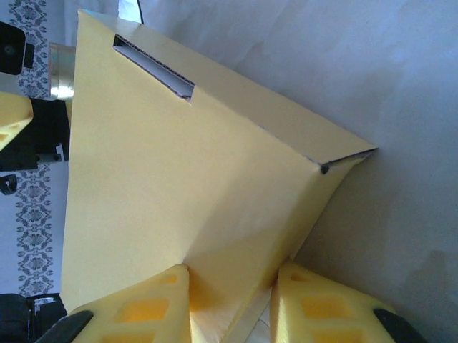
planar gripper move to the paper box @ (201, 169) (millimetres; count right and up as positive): [-9, 38]
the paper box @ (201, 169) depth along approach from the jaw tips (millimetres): 6
